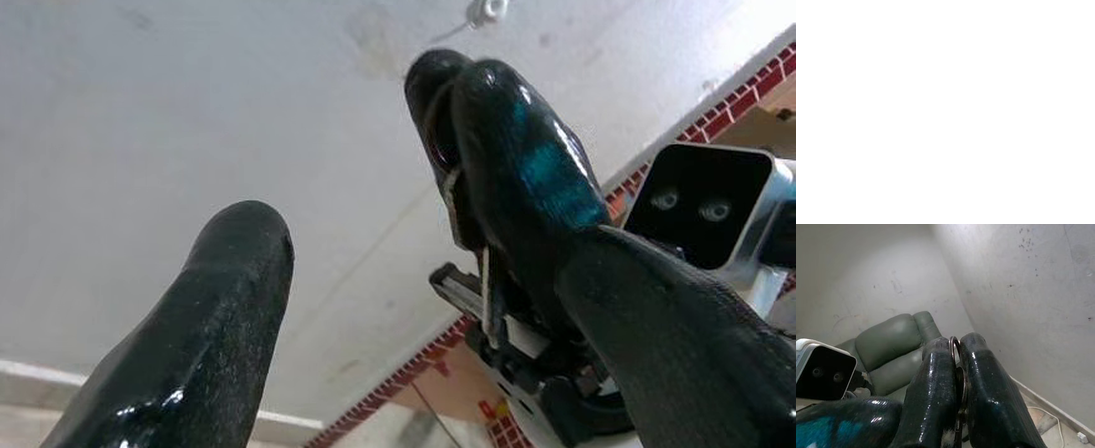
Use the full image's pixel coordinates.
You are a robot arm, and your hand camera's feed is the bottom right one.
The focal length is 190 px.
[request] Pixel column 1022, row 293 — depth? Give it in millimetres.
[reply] 891 mm
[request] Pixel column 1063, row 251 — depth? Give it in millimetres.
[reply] 591 mm
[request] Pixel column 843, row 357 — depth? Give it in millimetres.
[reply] 169 mm
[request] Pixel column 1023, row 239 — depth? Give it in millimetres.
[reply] 733 mm
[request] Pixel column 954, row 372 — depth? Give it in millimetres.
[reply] 68 mm
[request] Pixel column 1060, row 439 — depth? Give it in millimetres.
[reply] 946 mm
